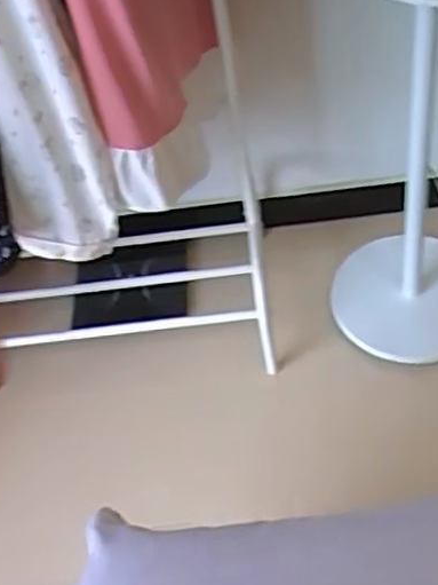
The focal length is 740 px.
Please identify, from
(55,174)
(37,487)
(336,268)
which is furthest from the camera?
(336,268)

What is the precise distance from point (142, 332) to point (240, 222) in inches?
11.92

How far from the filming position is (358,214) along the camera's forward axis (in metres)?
1.612

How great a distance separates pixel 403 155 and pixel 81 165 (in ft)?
2.315

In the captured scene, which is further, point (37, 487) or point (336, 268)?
point (336, 268)

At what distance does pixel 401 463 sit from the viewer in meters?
1.404

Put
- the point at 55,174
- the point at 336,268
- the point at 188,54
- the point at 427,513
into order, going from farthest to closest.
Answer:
the point at 336,268
the point at 188,54
the point at 55,174
the point at 427,513

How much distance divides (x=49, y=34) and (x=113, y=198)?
0.961ft

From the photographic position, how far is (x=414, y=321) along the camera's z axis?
1436 mm

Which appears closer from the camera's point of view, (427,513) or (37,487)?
(427,513)

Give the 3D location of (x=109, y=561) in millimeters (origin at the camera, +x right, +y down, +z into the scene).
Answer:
(-109, 269, 782)

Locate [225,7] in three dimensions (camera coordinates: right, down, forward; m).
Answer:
(0.011, -0.462, 1.163)

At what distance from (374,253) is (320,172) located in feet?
0.674

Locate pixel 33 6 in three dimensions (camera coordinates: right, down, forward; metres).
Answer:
(-0.220, -0.340, 0.866)

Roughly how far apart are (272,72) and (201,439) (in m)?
0.704

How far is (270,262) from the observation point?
1591mm

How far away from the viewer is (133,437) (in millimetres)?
1443

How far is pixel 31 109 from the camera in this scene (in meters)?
0.952

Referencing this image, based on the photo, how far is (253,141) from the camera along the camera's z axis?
1484 millimetres

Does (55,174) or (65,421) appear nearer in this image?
(55,174)

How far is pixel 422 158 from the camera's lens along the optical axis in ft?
4.758

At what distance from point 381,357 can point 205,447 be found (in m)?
0.380

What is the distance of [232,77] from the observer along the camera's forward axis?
132.7 cm
